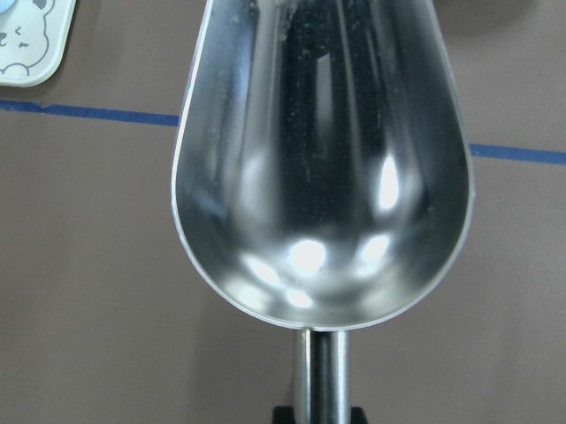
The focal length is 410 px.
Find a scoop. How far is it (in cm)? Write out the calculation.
Pixel: (321, 187)
Endpoints: (173, 212), (470, 212)
Size in the image = 470 - 173 = 297 px
Physical size ≈ 10.3 cm
Depth = focal length · physical size / size in the image = 410 · 10.3 / 297 = 14.2 cm
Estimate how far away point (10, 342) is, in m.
0.336
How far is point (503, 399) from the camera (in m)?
0.292
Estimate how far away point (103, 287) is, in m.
0.336
